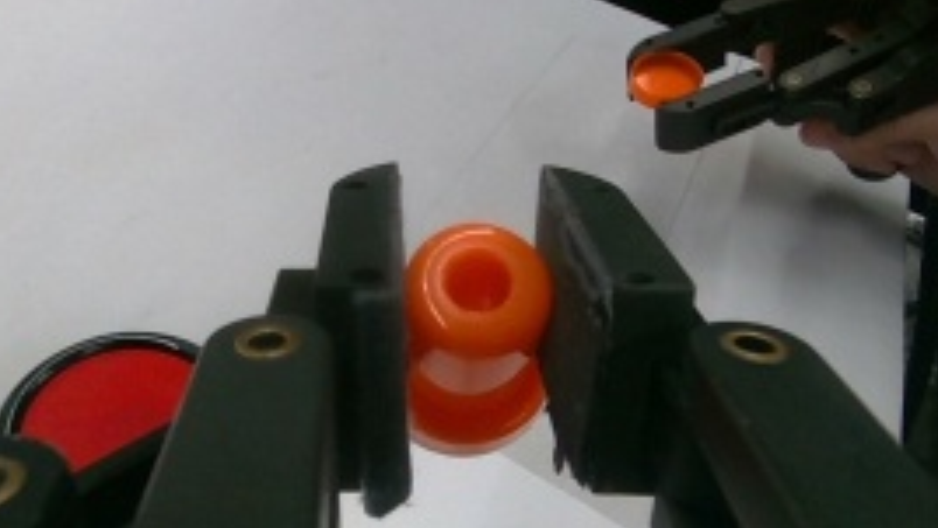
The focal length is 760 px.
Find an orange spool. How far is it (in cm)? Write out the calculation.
Pixel: (474, 274)
Edge pixels: (479, 225), (479, 452)
Size in the image = 452 - 225 = 227 px
Physical size ~ 3.1 cm
Distance = focal length * physical size / size in the image = 760 * 3.1 / 227 = 10.4 cm
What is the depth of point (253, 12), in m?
0.386
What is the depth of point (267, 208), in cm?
29.6
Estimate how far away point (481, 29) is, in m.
0.421
